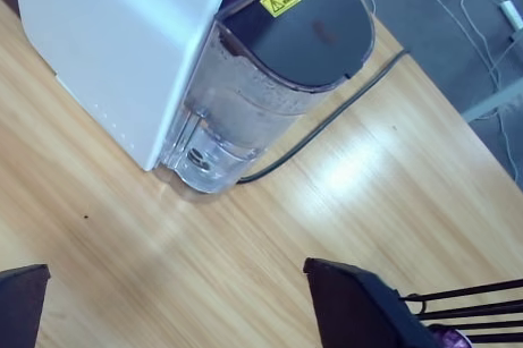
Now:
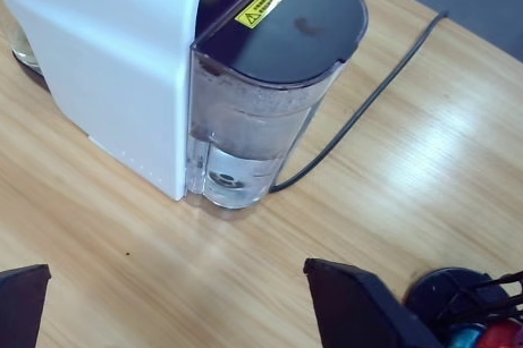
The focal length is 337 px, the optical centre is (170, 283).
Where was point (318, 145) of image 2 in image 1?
[284, 148]
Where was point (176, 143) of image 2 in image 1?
[164, 112]
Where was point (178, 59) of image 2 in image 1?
[197, 25]
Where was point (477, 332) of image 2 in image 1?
hidden
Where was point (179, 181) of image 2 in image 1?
[155, 152]
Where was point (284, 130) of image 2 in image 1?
[276, 128]
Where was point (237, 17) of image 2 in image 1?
[262, 0]
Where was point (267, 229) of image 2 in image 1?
[227, 218]
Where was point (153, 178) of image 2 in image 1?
[124, 141]
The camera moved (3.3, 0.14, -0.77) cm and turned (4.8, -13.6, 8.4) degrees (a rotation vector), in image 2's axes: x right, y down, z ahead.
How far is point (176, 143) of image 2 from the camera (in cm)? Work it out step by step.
Same point in image 1: (164, 112)
Lens distortion: small
With the camera's turn undone = (164, 112) rotated by (-4.8, 13.6, -8.4) degrees = (221, 141)
Disparity in x = 221 - 176 = 45 px
Pixels from centre = 221 - 170 = 51 px
Depth = (focal length × move right - pixels from centre × move ahead) / disparity = (337 × 3.3 - 51 × (-0.77)) / 45 = (1112.1 - (-39.27)) / 45 = 1151.37 / 45 = 25.6 cm
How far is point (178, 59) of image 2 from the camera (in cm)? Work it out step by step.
Same point in image 1: (197, 25)
Lens distortion: small
With the camera's turn undone = (197, 25) rotated by (-4.8, 13.6, -8.4) degrees = (240, 53)
Disparity in x = 240 - 178 = 62 px
Pixels from centre = 240 - 170 = 70 px
Depth = (focal length × move right - pixels from centre × move ahead) / disparity = (337 × 3.3 - 70 × (-0.77)) / 62 = (1112.1 - (-53.9)) / 62 = 1166 / 62 = 18.8 cm
